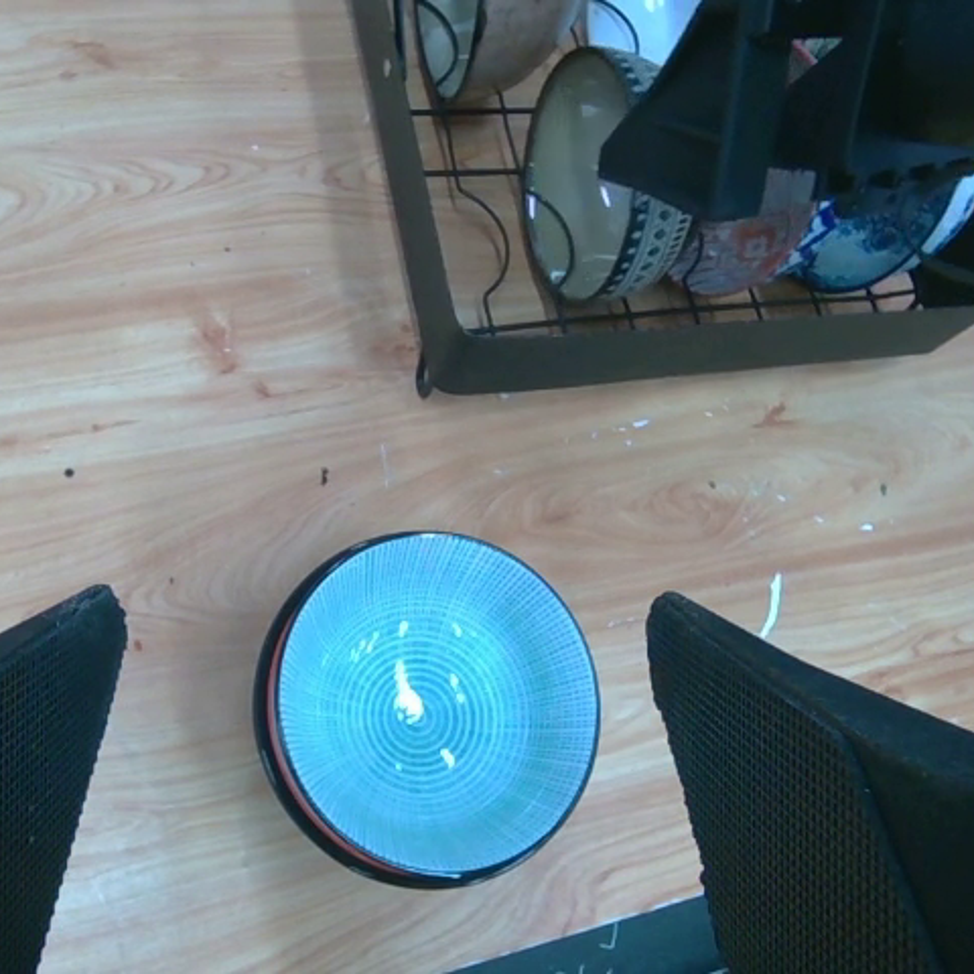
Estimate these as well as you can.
Tell me whether the bowl near column 427, row 684 sits left of the fingers. (Y/N) -> N
Tool tip moves 4 cm along its heading. Still short of the bowl near column 427, row 684 afterwards? (Y/N) -> Y
